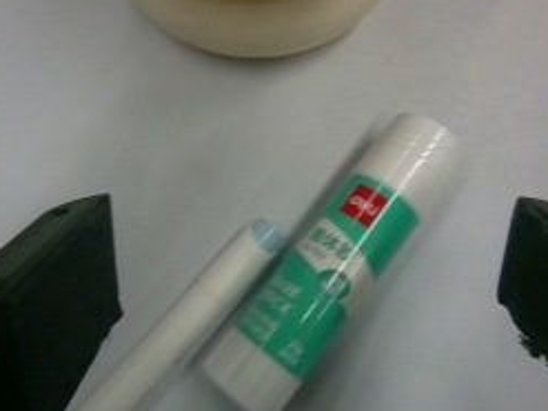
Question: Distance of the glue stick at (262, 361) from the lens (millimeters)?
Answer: 125 millimeters

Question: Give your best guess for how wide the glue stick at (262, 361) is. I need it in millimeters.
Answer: 26 millimeters

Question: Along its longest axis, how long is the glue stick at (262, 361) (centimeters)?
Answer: 9.7 centimeters

